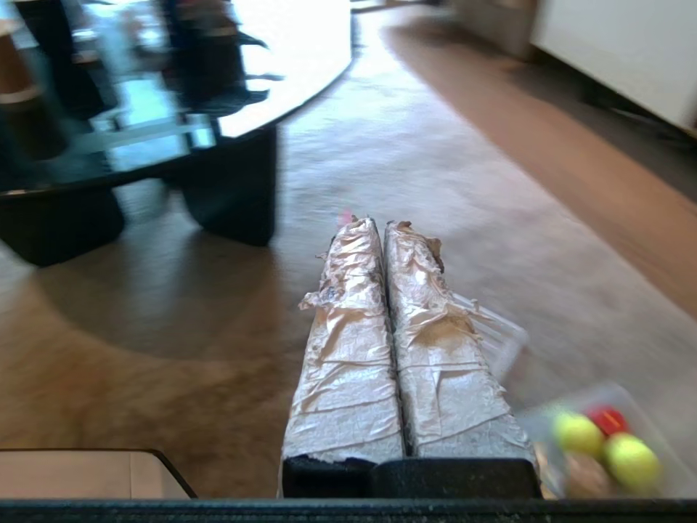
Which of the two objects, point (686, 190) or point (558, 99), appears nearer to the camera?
point (686, 190)

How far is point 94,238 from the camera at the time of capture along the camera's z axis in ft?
3.61

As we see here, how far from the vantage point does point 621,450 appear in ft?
2.36

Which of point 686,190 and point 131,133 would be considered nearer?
point 131,133

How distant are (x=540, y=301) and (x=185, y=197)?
32.39 inches

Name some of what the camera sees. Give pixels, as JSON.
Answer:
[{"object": "shallow clear plastic box", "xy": [606, 402]}]

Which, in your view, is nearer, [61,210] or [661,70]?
[61,210]

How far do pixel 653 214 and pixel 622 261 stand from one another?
0.21 meters

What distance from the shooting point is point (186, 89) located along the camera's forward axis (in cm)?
72.1

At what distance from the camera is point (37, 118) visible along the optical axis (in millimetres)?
667

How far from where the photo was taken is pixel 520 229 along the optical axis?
114.4cm

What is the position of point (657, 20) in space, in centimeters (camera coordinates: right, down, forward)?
(78.7, -61.4, 120.0)

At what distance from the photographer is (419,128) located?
145.5cm

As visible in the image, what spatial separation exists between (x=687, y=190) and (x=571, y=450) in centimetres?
89.3

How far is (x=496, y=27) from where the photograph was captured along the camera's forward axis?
1.79m

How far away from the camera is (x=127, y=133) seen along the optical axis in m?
0.63

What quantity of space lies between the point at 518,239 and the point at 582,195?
26.5 centimetres

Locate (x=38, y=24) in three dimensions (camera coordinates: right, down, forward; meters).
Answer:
(-0.500, -0.382, 0.740)
